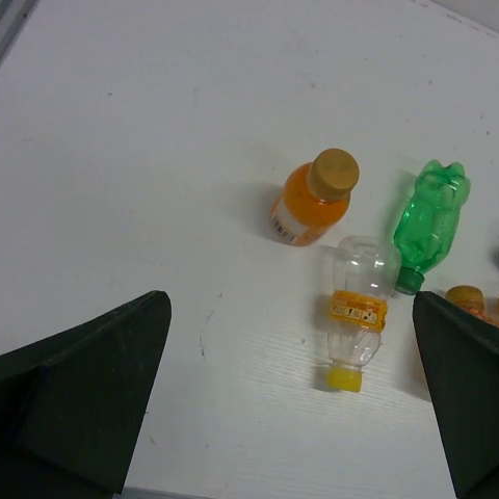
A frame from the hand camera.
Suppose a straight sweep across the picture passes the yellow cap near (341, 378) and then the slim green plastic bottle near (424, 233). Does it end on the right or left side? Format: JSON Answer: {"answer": "right"}
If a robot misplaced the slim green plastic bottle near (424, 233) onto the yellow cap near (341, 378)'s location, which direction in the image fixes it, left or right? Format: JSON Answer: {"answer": "right"}
